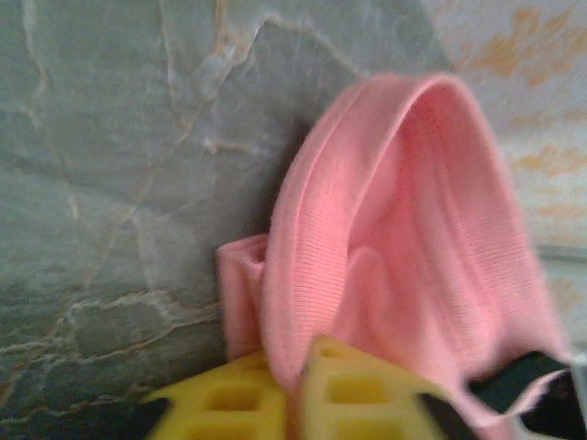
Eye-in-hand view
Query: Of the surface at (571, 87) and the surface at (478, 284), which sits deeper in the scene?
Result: surface at (571, 87)
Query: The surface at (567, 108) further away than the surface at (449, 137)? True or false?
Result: True.
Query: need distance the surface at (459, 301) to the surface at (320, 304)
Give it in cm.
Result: 5.6
